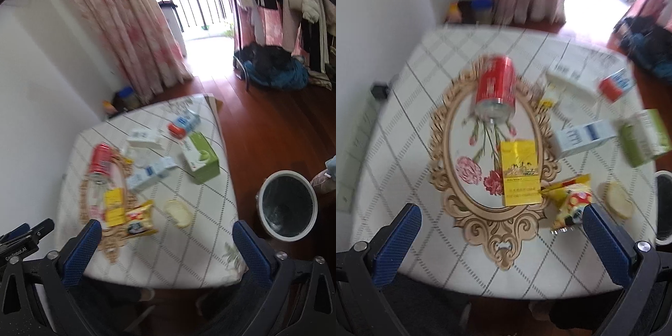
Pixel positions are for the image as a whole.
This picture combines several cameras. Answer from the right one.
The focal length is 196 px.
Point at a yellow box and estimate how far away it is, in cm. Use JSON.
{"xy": [520, 171], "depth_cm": 28.5}
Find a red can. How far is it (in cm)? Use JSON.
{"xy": [496, 87], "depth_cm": 27.9}
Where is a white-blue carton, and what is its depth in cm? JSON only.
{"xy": [583, 137], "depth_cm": 28.7}
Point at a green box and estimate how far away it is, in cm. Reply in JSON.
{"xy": [644, 137], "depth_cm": 26.7}
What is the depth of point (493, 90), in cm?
27.7
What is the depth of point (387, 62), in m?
0.570
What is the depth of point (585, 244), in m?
0.257
